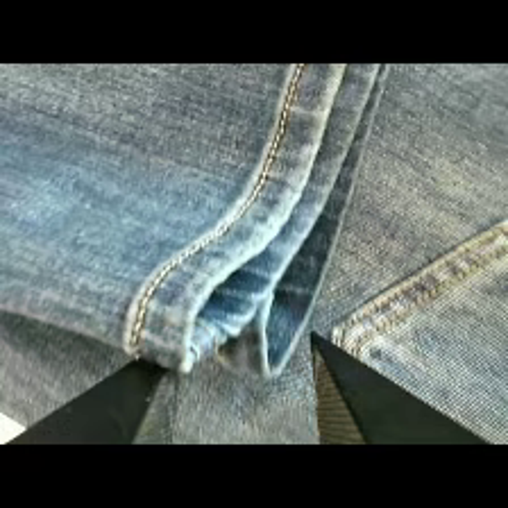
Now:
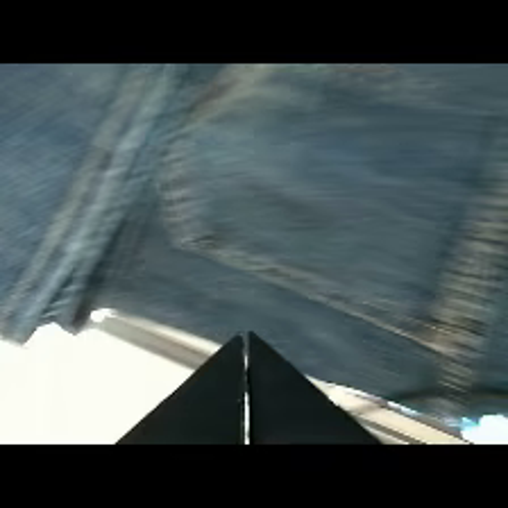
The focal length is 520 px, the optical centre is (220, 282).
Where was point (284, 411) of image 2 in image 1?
on the gripper
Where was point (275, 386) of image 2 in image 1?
on the gripper
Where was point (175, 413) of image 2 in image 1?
on the gripper
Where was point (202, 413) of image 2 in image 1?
on the gripper
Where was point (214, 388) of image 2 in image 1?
on the gripper
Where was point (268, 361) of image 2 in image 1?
on the gripper
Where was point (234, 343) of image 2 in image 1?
on the gripper
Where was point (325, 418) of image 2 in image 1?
on the gripper
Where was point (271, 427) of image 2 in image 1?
on the gripper
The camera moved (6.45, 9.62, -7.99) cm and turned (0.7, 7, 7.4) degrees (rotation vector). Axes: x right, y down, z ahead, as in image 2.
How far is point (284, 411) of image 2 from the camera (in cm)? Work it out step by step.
In image 1: it moves with the camera, so can't triangulate
Estimated depth: about 11.2 cm
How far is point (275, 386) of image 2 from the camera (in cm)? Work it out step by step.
In image 1: it moves with the camera, so can't triangulate
Estimated depth: about 12.5 cm
